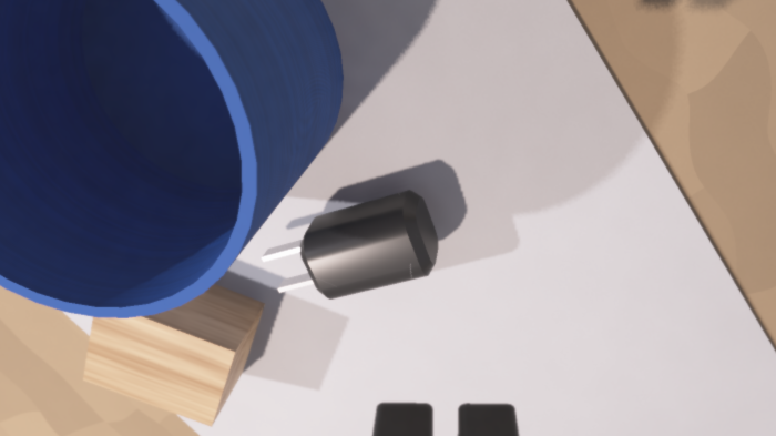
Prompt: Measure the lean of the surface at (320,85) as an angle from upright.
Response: Approximately 0°.

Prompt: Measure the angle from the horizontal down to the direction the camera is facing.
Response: Approximately 62°.

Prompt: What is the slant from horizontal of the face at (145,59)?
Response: Approximately 0°.

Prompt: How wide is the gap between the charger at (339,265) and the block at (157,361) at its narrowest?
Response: Approximately 2.1 cm.

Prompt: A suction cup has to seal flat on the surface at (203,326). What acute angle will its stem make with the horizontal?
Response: Approximately 0°.

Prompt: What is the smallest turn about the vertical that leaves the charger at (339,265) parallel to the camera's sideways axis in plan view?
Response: Approximately 21°.

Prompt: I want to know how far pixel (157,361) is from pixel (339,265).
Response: Approximately 7.8 cm.

